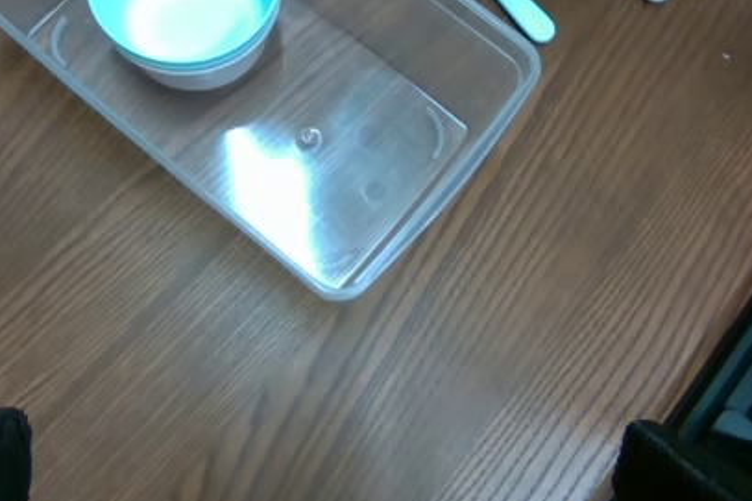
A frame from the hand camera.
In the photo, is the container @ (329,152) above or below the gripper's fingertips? Above
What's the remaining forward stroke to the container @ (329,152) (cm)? Around 33cm
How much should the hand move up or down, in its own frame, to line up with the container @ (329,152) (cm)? Down by 7cm
